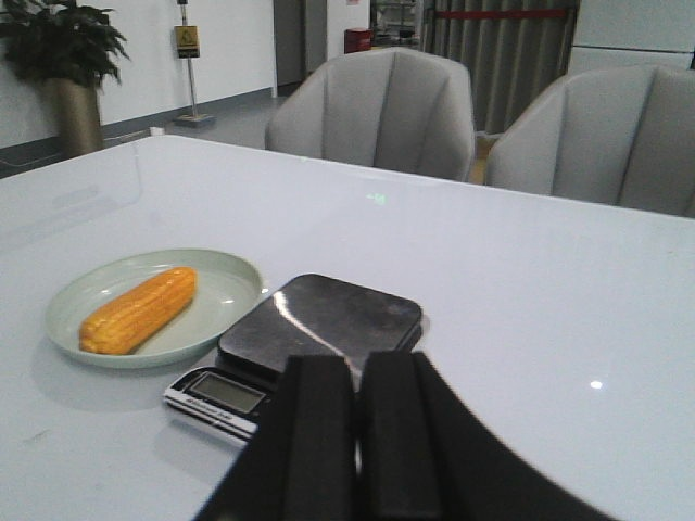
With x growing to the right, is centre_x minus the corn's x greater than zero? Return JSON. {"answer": "yes"}
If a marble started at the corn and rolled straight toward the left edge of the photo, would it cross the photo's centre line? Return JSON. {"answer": "no"}
